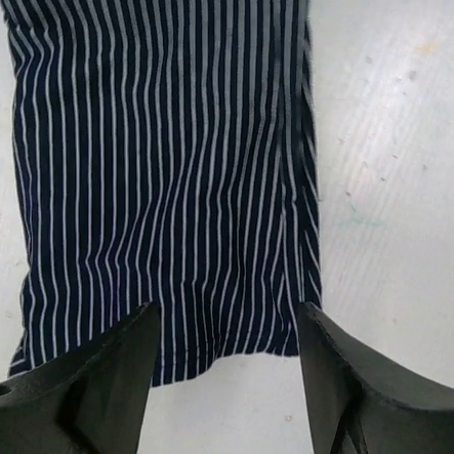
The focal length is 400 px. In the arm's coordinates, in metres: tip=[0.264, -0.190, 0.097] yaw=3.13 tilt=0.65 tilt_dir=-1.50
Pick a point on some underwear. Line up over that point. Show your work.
Underwear: pixel (164, 177)
Where the gripper would land: (244, 257)
Gap right in the image: about -0.045 m
Gap up in the image: about 0.044 m
Image right, in the arm's axes = (cos(yaw), sin(yaw)) = (cos(3.13), sin(3.13)) = (-1.000, 0.012)
Image up, in the arm's axes = (-sin(yaw), cos(yaw)) = (-0.012, -1.000)
Move = gap right * image right + gap up * image up = -0.045 * (-1.000, 0.012) + 0.044 * (-0.012, -1.000) = (0.044, -0.045) m
Target = tip + move = (0.264, -0.190) + (0.044, -0.045) = (0.308, -0.235) m
Distance to move = sqrt(0.044^2 + (-0.045)^2) = 0.063 m
Lined up before the move (within 0.02 m)? 0.063 >= 0.02, so no
